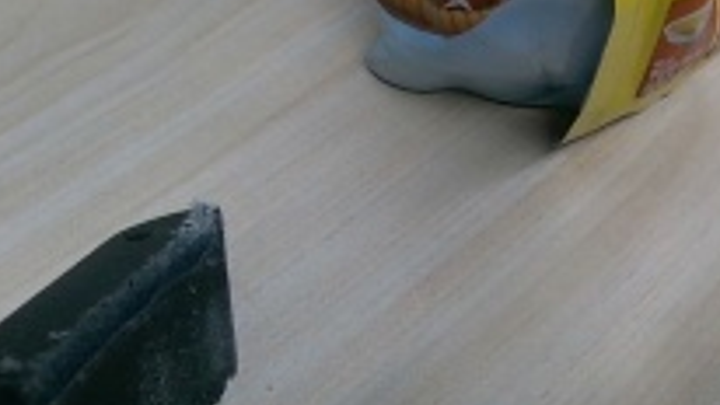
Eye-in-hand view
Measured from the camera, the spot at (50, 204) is 14.8 centimeters away.
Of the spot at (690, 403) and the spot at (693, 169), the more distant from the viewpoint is the spot at (693, 169).
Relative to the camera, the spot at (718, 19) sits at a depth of 12.8 centimeters.
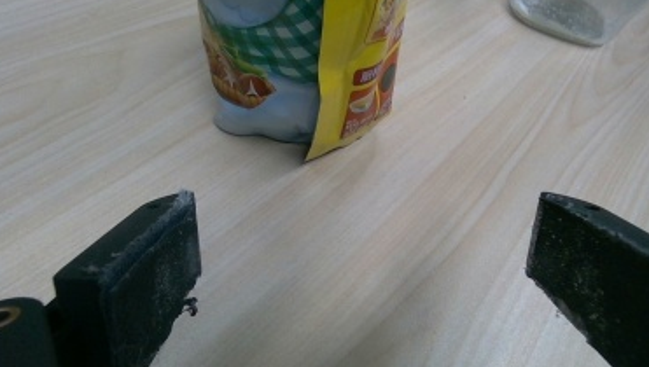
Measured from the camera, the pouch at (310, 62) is 11.8 centimeters away.
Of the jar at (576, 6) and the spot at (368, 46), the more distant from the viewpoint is the jar at (576, 6).
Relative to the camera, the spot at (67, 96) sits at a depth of 16.4 centimeters.
